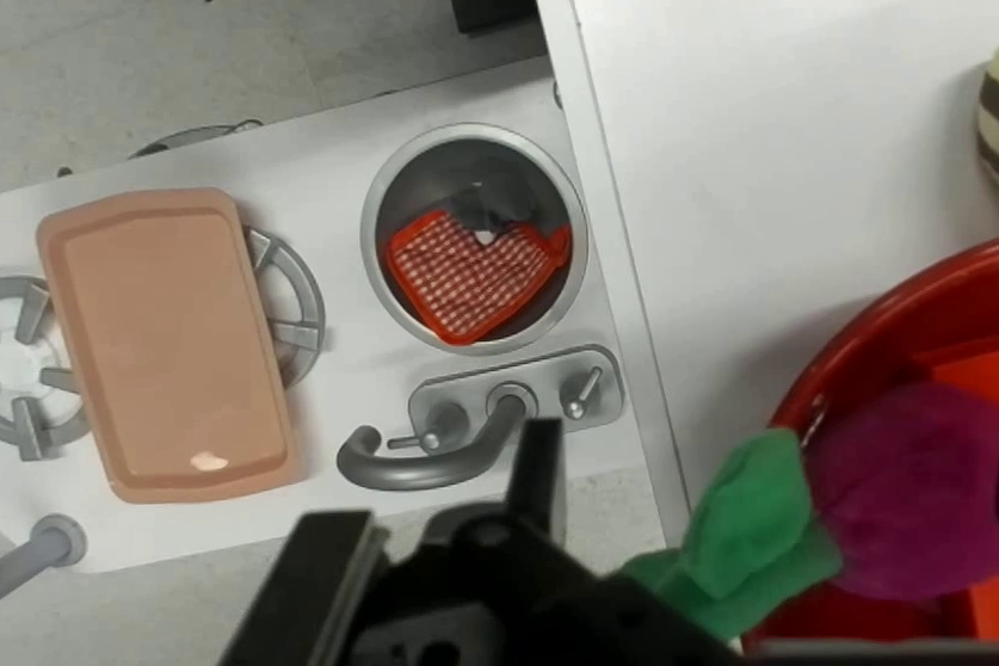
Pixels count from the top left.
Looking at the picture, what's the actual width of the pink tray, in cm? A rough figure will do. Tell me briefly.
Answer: The width across the pink tray works out to 15cm.
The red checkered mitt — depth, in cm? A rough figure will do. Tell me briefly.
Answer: Measured from the camera, the red checkered mitt is 63cm away.
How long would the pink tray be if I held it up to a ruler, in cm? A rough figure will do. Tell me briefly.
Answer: The longest visible dimension of the pink tray is 23cm.
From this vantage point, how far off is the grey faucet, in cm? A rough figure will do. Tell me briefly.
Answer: In camera coordinates, the grey faucet has a depth of 50cm.
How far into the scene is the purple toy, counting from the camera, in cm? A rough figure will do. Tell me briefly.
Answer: The camera sees the purple toy at a depth of 18cm.
